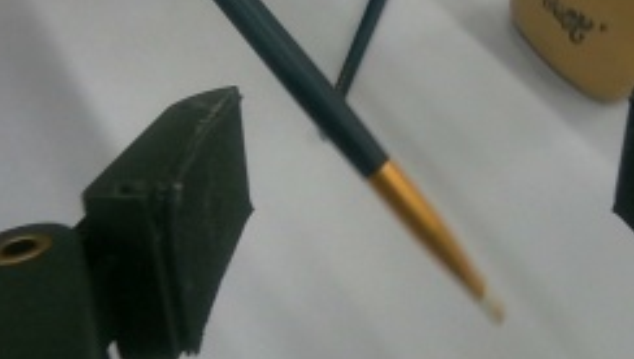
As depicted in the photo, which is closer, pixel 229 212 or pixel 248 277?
pixel 229 212

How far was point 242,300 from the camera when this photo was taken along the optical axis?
19.5cm

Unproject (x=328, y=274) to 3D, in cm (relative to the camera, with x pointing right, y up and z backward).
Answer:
(0.5, -3.3, -19.9)

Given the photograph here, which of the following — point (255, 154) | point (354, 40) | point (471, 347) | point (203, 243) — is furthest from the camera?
point (354, 40)

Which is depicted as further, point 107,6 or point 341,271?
point 107,6

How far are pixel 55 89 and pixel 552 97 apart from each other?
21.3 cm

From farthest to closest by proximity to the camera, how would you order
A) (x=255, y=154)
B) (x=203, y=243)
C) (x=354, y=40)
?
(x=354, y=40) → (x=255, y=154) → (x=203, y=243)

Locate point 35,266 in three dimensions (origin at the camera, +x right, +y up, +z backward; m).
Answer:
(-0.030, -0.009, -0.066)

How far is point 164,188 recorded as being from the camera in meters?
0.071

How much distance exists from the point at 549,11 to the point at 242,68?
136 millimetres

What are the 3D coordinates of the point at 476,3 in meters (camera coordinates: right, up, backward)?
(0.081, 0.089, -0.275)

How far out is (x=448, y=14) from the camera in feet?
0.890

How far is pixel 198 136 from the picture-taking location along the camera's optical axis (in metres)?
0.082

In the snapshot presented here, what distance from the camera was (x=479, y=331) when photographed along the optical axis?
0.187 m

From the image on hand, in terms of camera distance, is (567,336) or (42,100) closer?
(567,336)

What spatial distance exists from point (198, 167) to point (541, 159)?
0.180 m

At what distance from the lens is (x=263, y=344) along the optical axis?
0.187m

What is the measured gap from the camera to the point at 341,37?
262 millimetres

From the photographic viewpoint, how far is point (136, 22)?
26.8 centimetres

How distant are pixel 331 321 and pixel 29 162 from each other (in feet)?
0.424

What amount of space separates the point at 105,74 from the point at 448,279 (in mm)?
166

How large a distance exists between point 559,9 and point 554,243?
9.9 centimetres

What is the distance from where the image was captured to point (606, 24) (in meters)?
0.208
